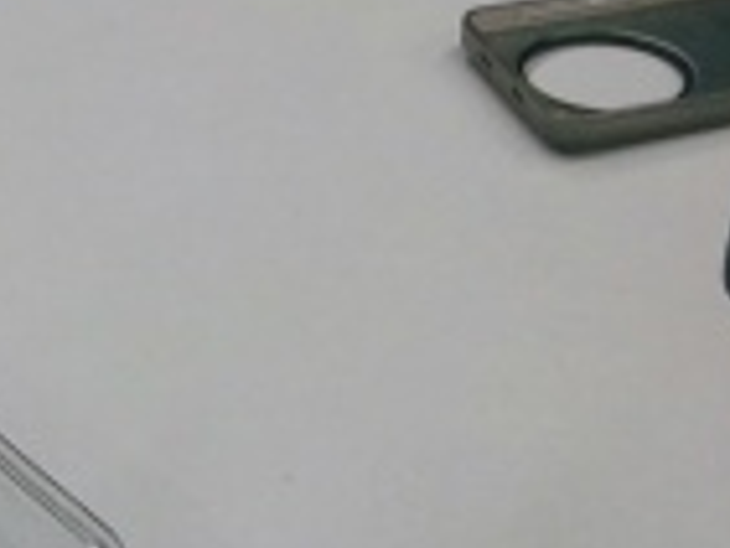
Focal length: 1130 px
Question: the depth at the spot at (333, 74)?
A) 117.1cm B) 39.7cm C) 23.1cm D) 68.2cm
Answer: B

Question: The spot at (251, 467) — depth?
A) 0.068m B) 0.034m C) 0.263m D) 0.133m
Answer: C

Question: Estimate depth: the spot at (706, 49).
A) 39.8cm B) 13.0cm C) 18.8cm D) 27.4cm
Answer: A

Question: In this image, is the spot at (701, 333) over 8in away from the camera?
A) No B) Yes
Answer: B

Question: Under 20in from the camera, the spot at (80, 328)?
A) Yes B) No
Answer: A

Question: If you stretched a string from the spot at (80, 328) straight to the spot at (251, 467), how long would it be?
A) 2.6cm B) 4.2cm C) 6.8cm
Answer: C

